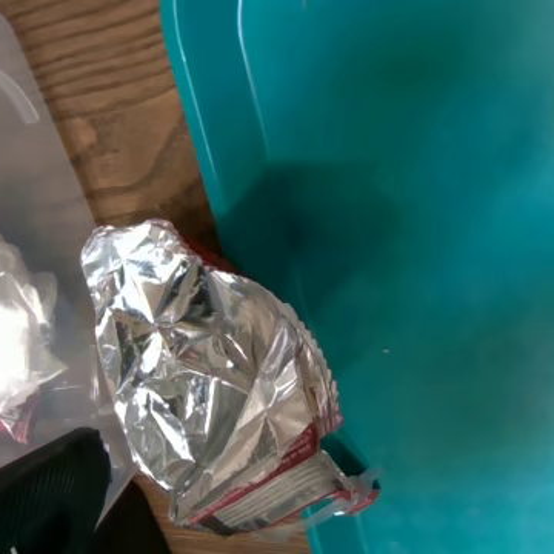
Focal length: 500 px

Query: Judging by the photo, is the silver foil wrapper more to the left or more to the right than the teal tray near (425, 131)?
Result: left
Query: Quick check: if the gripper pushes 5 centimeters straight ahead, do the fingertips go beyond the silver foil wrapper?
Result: yes
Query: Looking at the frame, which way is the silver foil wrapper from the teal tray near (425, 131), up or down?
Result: down
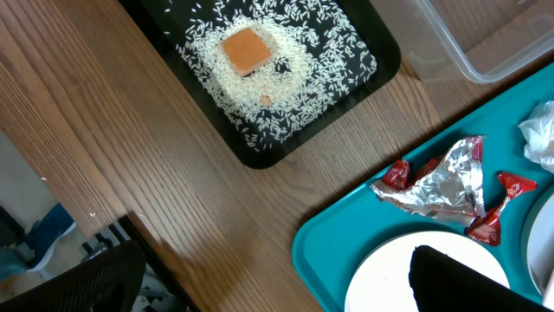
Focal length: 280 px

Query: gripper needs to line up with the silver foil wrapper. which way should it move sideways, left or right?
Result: right
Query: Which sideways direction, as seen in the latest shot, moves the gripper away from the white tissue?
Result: left
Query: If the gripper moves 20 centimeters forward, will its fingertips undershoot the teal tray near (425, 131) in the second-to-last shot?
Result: no
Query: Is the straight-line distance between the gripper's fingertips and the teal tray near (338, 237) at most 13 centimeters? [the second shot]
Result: no
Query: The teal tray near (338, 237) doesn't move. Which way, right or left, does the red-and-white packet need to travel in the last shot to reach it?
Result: left
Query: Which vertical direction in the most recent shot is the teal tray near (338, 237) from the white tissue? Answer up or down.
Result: down
